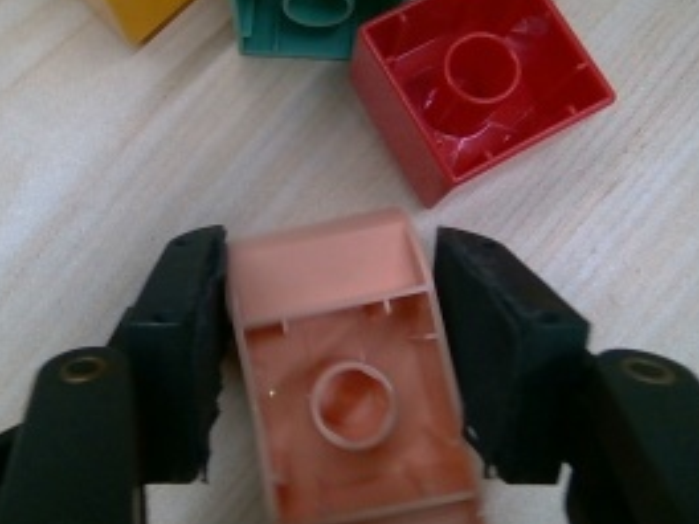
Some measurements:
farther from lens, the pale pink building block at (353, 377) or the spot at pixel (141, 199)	the spot at pixel (141, 199)
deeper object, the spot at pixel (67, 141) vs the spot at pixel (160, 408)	the spot at pixel (67, 141)
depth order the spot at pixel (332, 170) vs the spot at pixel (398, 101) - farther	the spot at pixel (332, 170)
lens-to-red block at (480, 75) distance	104 millimetres
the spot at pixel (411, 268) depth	91 millimetres
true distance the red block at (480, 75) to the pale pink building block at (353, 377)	58 millimetres
